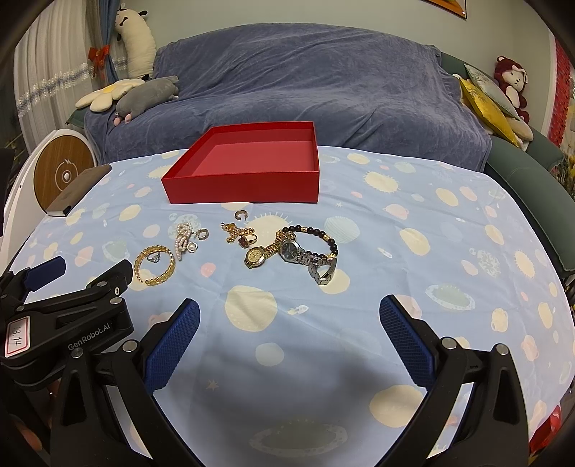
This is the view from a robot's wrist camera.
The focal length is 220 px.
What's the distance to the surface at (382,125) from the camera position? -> 30.3 inches
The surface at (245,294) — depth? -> 8.4 inches
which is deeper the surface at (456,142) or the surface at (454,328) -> the surface at (456,142)
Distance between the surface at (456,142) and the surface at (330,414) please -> 44.0 inches
